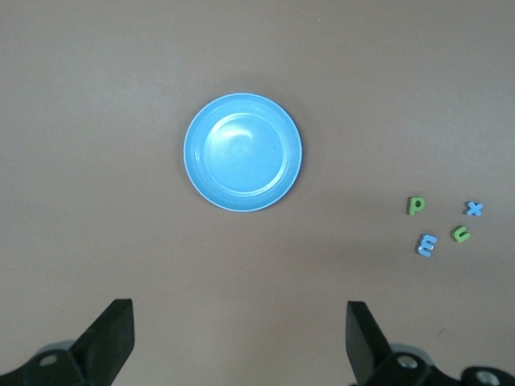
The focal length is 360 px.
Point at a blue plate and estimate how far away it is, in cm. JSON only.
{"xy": [242, 150], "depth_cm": 62.3}
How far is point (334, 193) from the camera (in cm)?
63.7
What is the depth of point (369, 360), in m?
0.117
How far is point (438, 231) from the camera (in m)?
0.644
